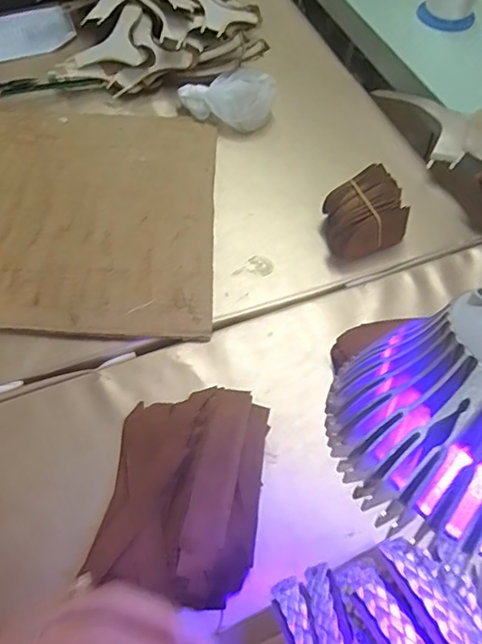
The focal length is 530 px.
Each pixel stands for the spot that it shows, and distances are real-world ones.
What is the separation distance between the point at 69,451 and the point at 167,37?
46.2 centimetres

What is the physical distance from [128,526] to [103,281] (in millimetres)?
212

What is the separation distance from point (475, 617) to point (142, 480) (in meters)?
0.208

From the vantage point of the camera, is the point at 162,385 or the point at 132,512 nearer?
the point at 132,512

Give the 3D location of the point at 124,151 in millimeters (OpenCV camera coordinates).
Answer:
(-127, -185, 559)

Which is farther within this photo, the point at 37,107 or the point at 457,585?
the point at 37,107

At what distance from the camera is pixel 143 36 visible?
601mm

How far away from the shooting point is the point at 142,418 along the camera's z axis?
0.405 metres

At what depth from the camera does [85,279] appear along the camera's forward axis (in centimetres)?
46.9

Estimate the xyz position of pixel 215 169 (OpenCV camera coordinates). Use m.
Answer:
(-0.027, -0.162, 0.552)

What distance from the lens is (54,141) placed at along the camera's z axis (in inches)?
22.25

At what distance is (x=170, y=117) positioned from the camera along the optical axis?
59.2 centimetres

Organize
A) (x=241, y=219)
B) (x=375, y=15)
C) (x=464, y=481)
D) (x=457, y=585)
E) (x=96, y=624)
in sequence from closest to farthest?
(x=464, y=481), (x=96, y=624), (x=457, y=585), (x=241, y=219), (x=375, y=15)

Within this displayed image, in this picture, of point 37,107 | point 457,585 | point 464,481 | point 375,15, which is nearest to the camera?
point 464,481

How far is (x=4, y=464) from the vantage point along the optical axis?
0.385 meters

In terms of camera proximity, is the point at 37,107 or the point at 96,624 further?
the point at 37,107

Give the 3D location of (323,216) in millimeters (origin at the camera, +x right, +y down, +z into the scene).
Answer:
(81, -104, 524)

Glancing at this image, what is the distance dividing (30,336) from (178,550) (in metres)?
0.218

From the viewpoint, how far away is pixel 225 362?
0.440m

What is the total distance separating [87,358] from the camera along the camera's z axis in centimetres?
44.5

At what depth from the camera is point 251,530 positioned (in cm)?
36.3

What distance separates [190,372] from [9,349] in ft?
0.510

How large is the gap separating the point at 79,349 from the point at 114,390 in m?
0.053
